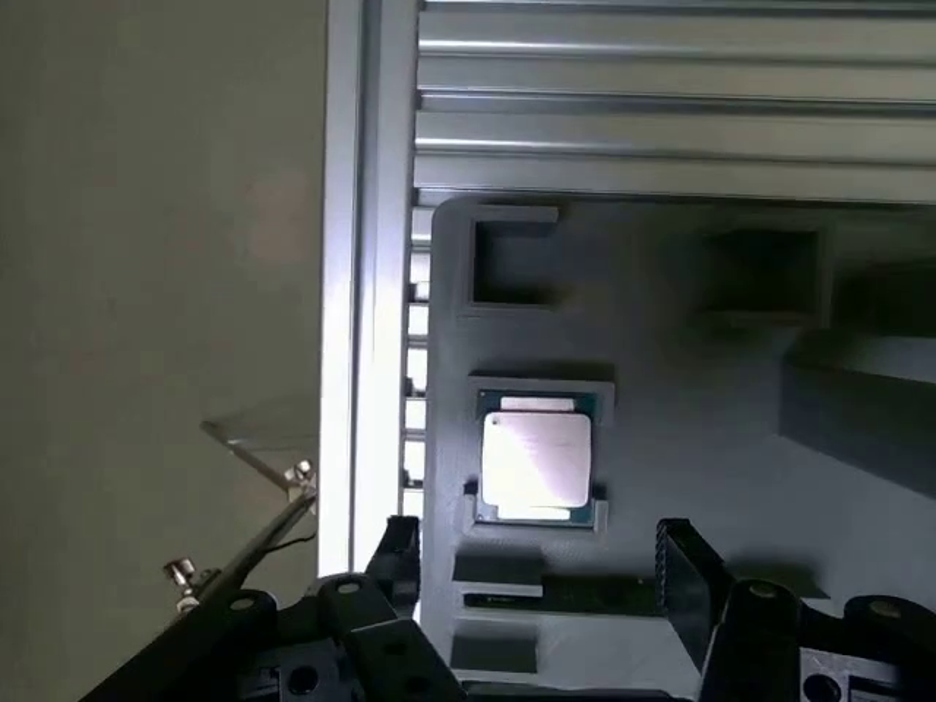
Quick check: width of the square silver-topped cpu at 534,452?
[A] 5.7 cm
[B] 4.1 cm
B
